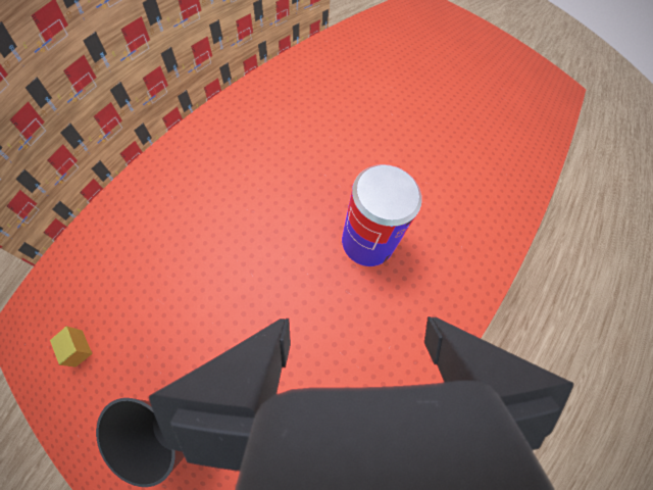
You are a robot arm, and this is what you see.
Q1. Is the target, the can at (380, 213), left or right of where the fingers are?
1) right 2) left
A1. 1

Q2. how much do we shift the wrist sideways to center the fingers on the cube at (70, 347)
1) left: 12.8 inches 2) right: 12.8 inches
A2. 1

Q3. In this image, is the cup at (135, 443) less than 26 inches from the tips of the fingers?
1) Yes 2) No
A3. 1

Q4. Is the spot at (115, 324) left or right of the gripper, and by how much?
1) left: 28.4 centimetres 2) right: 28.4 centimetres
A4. 1

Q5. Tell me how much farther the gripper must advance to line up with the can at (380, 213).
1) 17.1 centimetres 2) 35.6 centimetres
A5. 1

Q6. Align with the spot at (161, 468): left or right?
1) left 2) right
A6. 1

